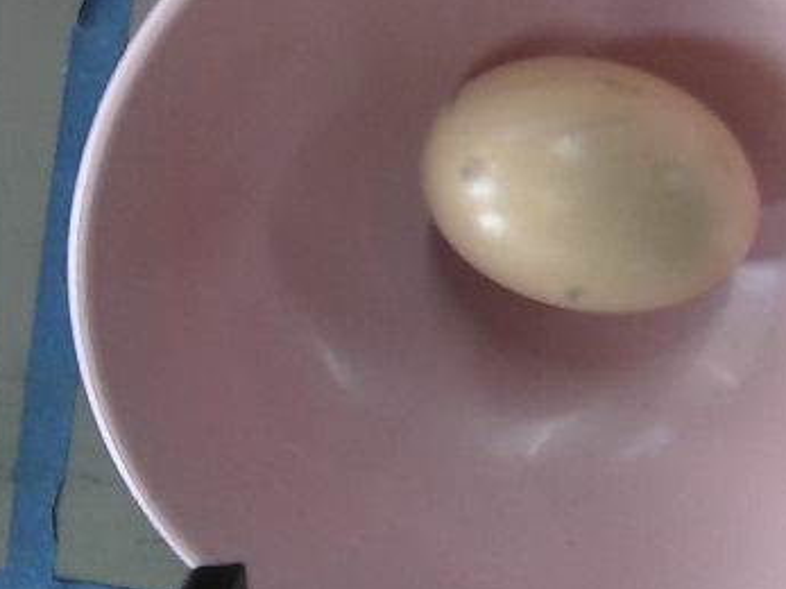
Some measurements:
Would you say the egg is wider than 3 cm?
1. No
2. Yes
2. Yes
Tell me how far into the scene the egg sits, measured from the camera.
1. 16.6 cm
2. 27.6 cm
1. 16.6 cm
